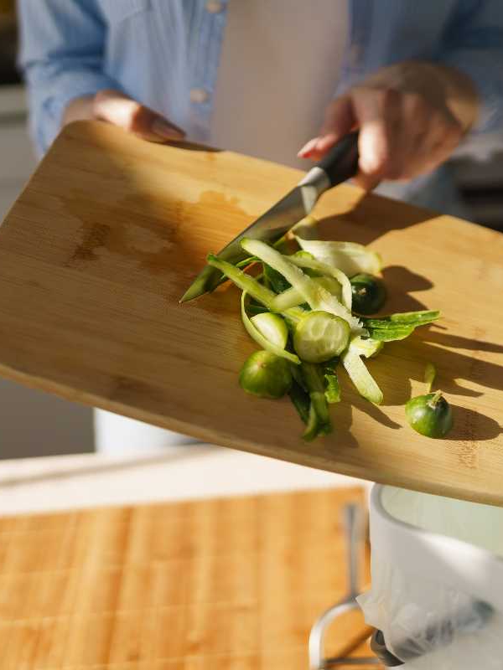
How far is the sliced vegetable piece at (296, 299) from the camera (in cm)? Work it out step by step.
Edge pixels: (275, 299), (341, 289)
Actual size ~ 5.4 cm
Size in the image = sqrt((341 - 275)**2 + (299 - 289)**2) = 67 px
Focal length ~ 980 px
Depth = focal length * actual size / size in the image = 980 * 5.4 / 67 = 79.0 cm
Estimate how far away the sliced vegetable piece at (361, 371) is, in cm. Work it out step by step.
Edge pixels: (348, 348), (379, 404)
Actual size ~ 5.0 cm
Size in the image = sqrt((379 - 348)**2 + (404 - 348)**2) = 64 px
Depth = focal length * actual size / size in the image = 980 * 5.0 / 64 = 76.6 cm
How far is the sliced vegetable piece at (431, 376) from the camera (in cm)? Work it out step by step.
Edge pixels: (431, 364), (428, 392)
Actual size ~ 2.3 cm
Size in the image = sqrt((431 - 428)**2 + (392 - 364)**2) = 28 px
Depth = focal length * actual size / size in the image = 980 * 2.3 / 28 = 80.5 cm
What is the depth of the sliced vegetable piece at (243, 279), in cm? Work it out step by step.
Edge pixels: (208, 258), (276, 305)
Actual size ~ 6.7 cm
Size in the image = sqrt((276 - 208)**2 + (305 - 258)**2) = 83 px
Depth = focal length * actual size / size in the image = 980 * 6.7 / 83 = 79.1 cm
